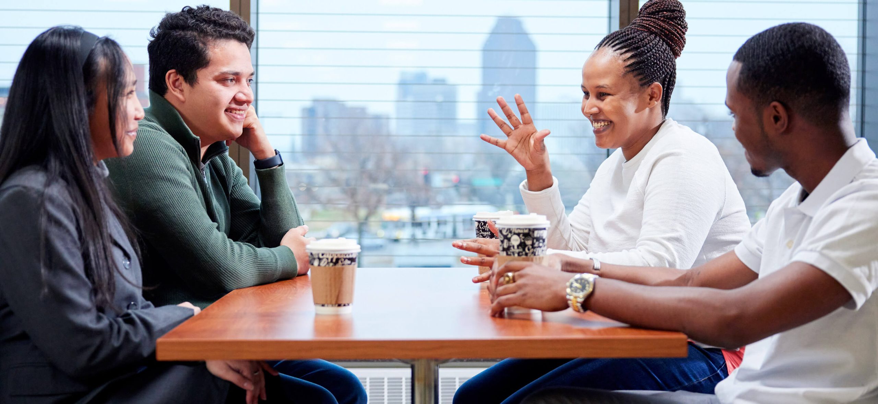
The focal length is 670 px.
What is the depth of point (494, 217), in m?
1.62
